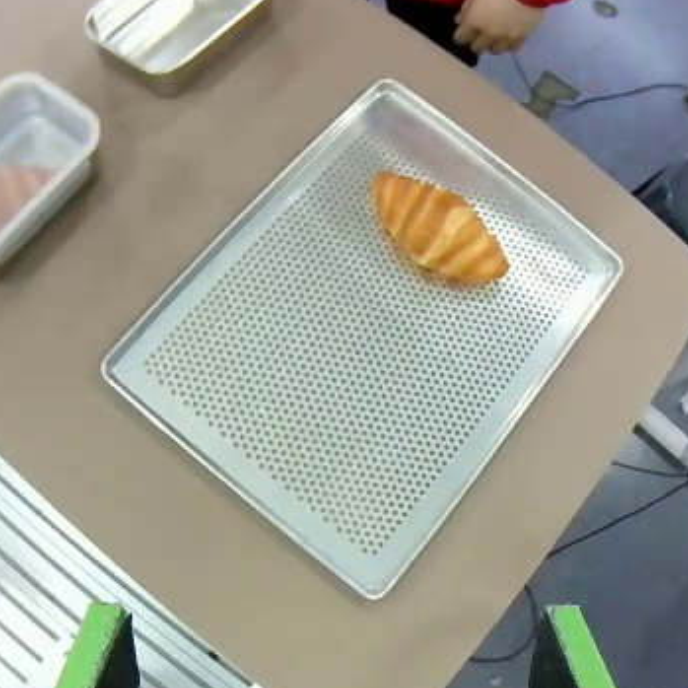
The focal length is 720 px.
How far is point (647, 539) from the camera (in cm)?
155.7
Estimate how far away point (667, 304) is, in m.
0.67
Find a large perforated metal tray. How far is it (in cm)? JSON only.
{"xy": [345, 387], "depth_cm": 61.3}
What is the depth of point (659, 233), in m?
0.68
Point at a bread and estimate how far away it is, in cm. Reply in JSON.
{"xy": [434, 223], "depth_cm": 60.2}
